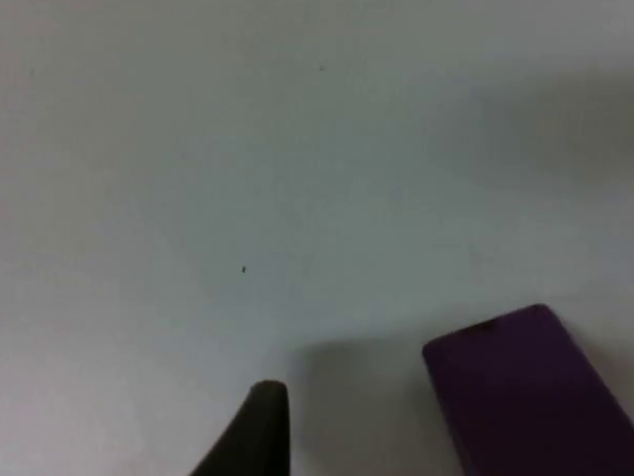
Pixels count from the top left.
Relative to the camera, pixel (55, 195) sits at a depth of 13.9 cm.
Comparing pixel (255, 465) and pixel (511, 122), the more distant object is pixel (511, 122).
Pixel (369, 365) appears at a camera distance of 13.7 cm.
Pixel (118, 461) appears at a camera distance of 13.4 cm.
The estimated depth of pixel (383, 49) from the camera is 14.4 cm.
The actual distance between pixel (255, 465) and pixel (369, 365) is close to 5.8 cm.
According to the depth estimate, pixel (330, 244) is 14.0 cm from the camera.
